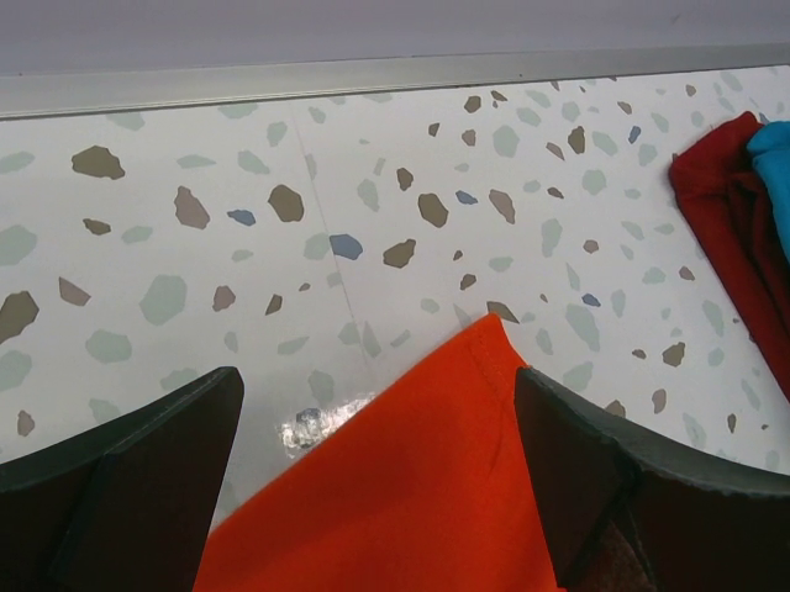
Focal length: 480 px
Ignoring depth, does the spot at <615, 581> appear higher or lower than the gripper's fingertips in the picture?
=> Lower
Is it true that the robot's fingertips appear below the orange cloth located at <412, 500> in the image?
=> No
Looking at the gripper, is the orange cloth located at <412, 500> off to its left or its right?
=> Right
